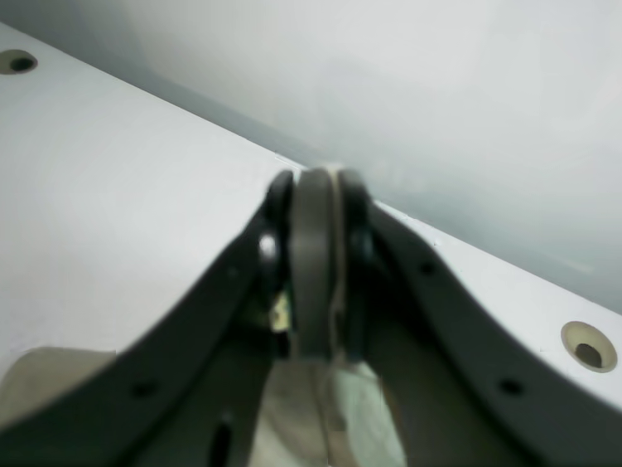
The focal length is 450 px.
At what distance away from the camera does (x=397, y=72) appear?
0.60m

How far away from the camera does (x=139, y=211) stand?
545 millimetres

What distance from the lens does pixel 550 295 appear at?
0.56 m

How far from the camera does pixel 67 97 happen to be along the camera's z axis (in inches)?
26.17

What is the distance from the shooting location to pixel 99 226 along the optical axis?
521mm

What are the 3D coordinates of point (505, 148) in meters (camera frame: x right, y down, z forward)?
(0.258, -0.112, 0.589)

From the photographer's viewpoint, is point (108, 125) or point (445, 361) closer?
point (445, 361)

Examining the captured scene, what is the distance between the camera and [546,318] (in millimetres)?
529

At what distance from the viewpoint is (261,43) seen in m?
0.67

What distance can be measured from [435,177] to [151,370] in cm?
64.0

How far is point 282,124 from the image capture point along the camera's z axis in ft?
2.40

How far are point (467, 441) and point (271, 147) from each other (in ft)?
2.42

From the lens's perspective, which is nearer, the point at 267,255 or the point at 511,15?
the point at 267,255

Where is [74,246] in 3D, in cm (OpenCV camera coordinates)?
(-25.4, 1.4, 49.7)

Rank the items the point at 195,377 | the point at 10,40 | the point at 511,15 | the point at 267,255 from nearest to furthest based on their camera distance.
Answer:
the point at 195,377 < the point at 267,255 < the point at 511,15 < the point at 10,40

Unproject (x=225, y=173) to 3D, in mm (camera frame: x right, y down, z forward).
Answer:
(-113, -80, 610)

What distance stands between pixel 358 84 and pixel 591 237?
384 millimetres

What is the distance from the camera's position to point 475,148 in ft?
1.99

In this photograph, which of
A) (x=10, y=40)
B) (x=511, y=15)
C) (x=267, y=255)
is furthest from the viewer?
(x=10, y=40)

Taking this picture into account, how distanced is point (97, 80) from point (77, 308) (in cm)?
41.1

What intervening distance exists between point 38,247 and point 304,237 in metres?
0.49

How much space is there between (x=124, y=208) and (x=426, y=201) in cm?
42.3

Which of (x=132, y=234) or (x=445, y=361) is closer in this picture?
(x=445, y=361)
